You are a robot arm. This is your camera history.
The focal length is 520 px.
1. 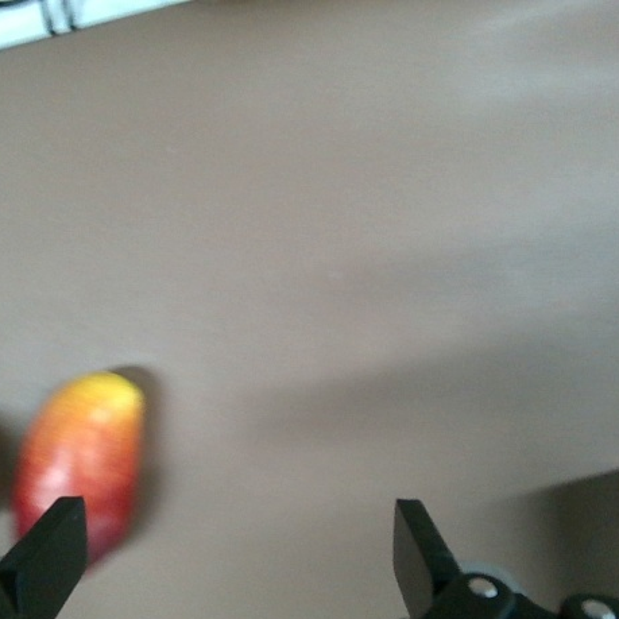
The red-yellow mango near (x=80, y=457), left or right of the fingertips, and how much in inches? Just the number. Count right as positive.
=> -3.6
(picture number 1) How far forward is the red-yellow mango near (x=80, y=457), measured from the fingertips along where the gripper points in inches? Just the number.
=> 4.4
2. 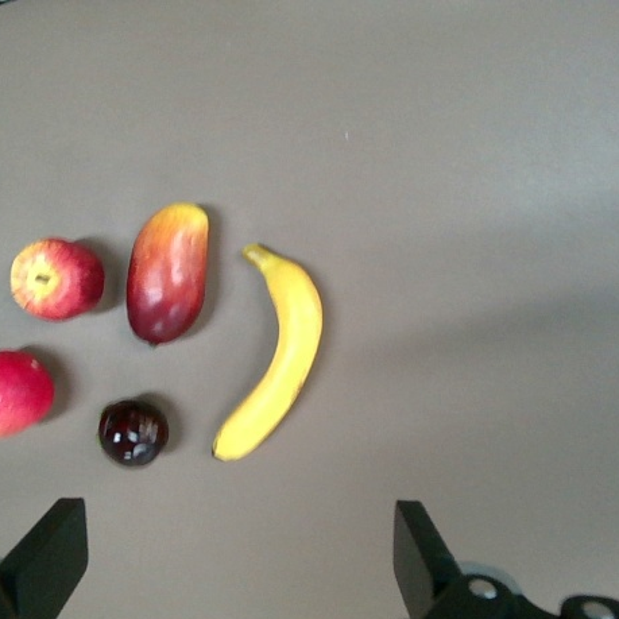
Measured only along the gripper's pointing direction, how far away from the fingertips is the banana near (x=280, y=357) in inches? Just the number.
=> 10.9
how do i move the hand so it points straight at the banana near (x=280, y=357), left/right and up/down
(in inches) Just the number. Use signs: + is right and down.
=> (0.6, -0.6)
